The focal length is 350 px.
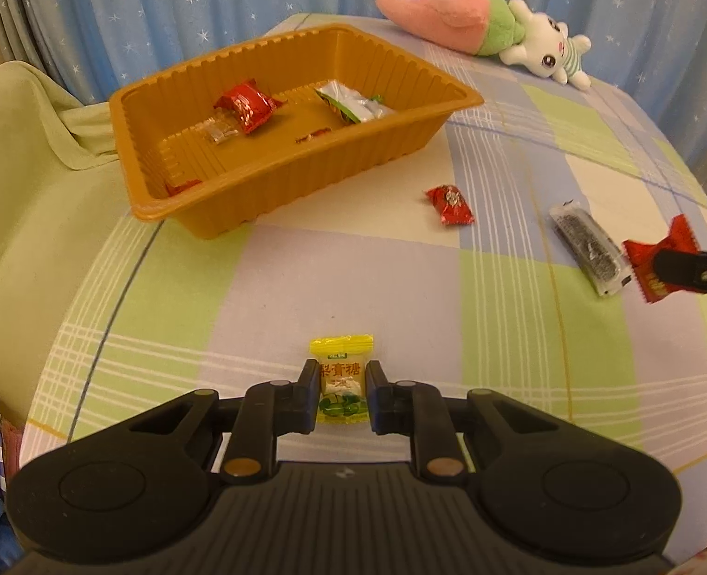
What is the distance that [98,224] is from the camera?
26.07 inches

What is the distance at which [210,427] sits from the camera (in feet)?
0.268

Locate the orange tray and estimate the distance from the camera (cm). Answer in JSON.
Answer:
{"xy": [279, 185], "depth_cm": 21.6}

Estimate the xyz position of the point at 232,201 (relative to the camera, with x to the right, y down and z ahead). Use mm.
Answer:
(-74, -53, 199)

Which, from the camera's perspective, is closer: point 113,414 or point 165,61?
point 113,414

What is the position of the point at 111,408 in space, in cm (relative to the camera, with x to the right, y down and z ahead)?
(-14.2, 7.2, 15.9)

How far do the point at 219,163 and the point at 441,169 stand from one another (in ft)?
0.628

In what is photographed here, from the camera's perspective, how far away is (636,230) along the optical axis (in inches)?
10.64

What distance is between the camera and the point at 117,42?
2.010ft

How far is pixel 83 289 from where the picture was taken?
197 millimetres

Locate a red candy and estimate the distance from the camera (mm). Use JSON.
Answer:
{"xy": [450, 205], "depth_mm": 237}

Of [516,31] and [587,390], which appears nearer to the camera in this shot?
[587,390]

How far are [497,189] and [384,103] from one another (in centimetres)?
14.6

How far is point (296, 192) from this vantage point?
0.785ft

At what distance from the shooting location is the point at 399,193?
261mm

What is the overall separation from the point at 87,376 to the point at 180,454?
0.560 feet

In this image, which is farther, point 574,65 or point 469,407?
point 574,65

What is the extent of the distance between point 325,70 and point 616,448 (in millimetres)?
414

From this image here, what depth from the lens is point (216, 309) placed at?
0.655 ft

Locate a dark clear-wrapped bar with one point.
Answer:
(586,245)
